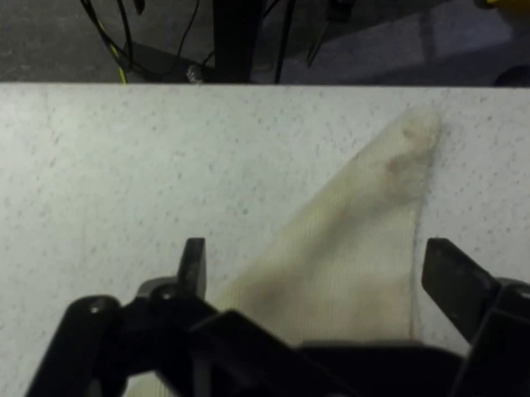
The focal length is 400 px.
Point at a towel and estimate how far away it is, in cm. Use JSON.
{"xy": [355, 270], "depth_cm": 21.4}
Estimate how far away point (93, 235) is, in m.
0.21
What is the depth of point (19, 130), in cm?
22.0
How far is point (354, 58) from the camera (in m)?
1.21
